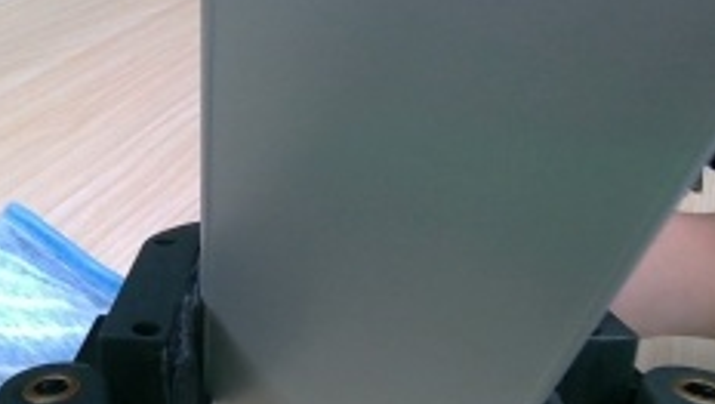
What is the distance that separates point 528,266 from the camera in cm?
6.8

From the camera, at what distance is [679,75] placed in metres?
0.055

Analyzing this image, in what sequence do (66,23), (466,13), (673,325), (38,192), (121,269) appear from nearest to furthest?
(466,13) < (673,325) < (121,269) < (38,192) < (66,23)

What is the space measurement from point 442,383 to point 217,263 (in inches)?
1.19

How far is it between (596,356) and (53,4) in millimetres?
571

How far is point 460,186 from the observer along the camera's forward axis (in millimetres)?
64

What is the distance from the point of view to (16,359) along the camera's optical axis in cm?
23.3

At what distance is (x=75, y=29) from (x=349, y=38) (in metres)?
0.523

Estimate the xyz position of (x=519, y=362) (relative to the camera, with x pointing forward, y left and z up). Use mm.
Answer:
(75, -18, -18)

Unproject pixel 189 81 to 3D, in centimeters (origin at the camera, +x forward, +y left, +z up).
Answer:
(48.0, 12.2, 8.7)

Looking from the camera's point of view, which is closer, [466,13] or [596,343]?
[466,13]

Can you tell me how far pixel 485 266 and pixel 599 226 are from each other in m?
0.011

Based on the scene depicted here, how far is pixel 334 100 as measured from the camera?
63mm

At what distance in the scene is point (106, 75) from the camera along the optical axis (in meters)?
0.470

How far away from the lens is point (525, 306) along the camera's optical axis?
0.232ft

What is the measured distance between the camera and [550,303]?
70 mm

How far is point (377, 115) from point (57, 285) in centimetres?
23.4

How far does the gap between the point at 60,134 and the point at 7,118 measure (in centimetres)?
3.9

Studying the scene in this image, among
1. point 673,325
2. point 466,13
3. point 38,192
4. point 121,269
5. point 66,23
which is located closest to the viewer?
point 466,13

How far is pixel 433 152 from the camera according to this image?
63mm

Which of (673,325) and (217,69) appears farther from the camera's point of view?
(673,325)

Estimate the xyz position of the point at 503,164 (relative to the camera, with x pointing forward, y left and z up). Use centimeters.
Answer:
(6.2, -1.3, 0.3)

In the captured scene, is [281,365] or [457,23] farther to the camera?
[281,365]
